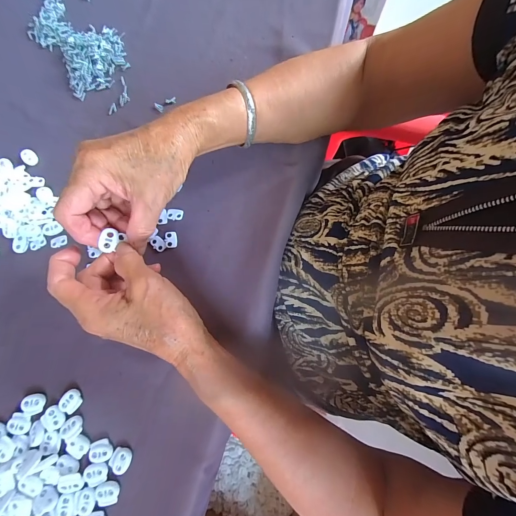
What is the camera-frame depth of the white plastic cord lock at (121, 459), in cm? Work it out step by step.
Edge pixels: (128, 447), (114, 474)
Physical size across the view ≈ 2.9 cm
Size in pixels = √((128 − 114)² + (474 − 447)²) = 30 px
Focal length ≈ 270 px
Depth = focal length × physical size / size in pixels = 270 × 2.9 / 30 = 26.1 cm
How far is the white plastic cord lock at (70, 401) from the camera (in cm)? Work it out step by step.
Edge pixels: (60, 411), (80, 391)
Physical size across the view ≈ 2.8 cm
Size in pixels = √((80 − 60)² + (411 − 391)²) = 28 px
Depth = focal length × physical size / size in pixels = 270 × 2.8 / 28 = 27.0 cm
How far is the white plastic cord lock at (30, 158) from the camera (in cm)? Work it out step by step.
Edge pixels: (20, 157), (38, 157)
Physical size across the view ≈ 2.2 cm
Size in pixels = 38 − 20 = 18 px
Depth = focal length × physical size / size in pixels = 270 × 2.2 / 18 = 33.0 cm
